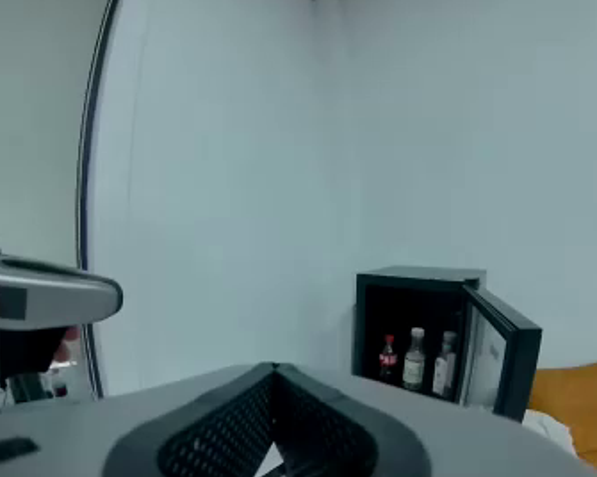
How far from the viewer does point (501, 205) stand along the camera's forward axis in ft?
2.835

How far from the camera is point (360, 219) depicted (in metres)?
1.251

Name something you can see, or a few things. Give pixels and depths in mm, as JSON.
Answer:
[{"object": "bottles", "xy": [417, 362], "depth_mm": 795}]

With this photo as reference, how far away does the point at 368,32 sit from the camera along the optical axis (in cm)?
117.7

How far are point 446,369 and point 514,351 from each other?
1.656 feet

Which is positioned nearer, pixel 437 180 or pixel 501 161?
pixel 501 161

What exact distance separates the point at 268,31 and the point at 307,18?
399mm

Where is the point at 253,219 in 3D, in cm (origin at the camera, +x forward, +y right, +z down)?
(100.2, -16.8, -7.1)

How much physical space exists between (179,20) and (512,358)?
1.260m

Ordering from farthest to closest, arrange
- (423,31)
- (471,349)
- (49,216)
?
(423,31) → (49,216) → (471,349)

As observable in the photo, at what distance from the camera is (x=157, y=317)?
2.393 ft

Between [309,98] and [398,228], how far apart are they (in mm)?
758

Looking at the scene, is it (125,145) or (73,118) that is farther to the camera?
(73,118)

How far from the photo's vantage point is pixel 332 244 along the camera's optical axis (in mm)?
1298

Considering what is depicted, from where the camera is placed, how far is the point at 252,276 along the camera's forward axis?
3.271 feet

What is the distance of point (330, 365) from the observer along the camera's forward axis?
4.219 ft

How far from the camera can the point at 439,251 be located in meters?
1.025

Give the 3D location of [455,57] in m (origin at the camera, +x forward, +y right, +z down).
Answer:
(0.924, 0.663, -0.749)
